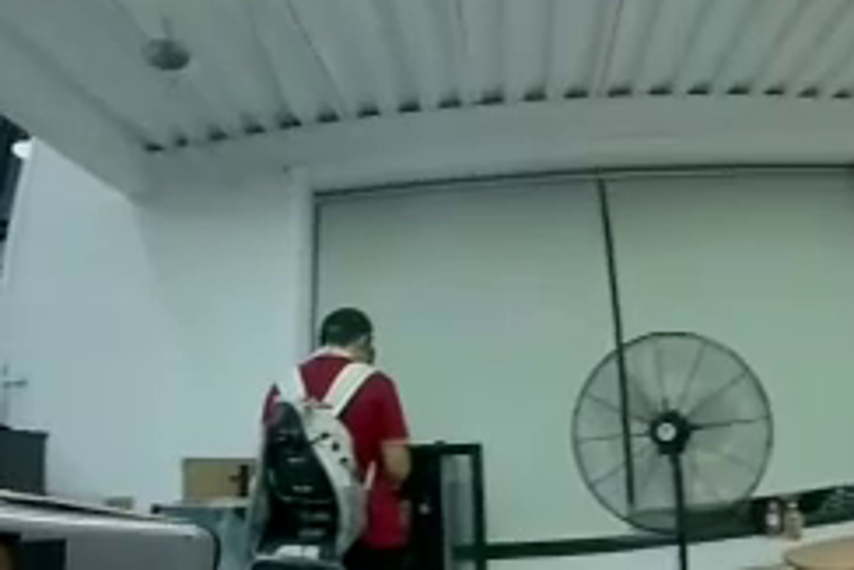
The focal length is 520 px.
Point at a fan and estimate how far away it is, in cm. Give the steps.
Location: (673, 417)
Edge pixels: (584, 389), (747, 498)
Size in pixels = √((747 − 584)² + (498 − 389)²) = 196 px
Actual size ≈ 76.5 cm
Depth = focal length × actual size ÷ size in pixels = 520 × 76.5 ÷ 196 = 203.0 cm
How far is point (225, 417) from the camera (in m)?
2.691
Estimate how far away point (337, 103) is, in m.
2.717
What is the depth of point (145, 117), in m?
2.593
